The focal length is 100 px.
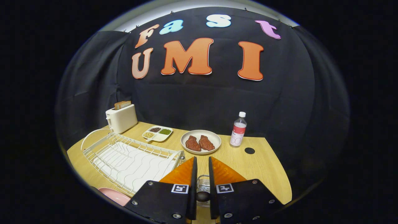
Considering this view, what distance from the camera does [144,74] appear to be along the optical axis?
0.624m

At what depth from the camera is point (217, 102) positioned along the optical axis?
1.879 feet

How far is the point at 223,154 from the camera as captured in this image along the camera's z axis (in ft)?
1.280

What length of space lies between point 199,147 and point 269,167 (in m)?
0.319

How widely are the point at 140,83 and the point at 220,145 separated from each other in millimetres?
753

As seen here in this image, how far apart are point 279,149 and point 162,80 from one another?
40.69 inches

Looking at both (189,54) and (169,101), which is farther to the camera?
(169,101)

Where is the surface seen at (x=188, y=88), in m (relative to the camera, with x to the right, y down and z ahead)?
(-0.078, -0.187, 0.582)

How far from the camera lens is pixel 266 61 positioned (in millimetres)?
411

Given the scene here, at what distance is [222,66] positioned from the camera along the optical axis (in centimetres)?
49.0

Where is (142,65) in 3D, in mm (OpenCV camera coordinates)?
(-466, -453, 602)

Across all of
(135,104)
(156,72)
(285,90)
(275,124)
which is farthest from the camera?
(135,104)

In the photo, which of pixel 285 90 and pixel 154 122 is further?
pixel 154 122

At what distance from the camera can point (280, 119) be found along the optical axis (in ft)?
1.680

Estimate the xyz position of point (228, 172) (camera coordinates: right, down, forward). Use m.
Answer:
(0.029, 0.072, 0.094)

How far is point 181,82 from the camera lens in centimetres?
57.7

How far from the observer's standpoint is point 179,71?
55.7 centimetres

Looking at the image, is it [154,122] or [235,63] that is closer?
[235,63]

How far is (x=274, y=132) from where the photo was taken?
554 mm

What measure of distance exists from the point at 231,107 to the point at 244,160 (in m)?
0.341

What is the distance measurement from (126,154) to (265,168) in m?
0.563

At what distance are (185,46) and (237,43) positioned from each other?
0.309 metres

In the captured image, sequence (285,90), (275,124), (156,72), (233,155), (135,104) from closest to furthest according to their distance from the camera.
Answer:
(233,155)
(285,90)
(275,124)
(156,72)
(135,104)
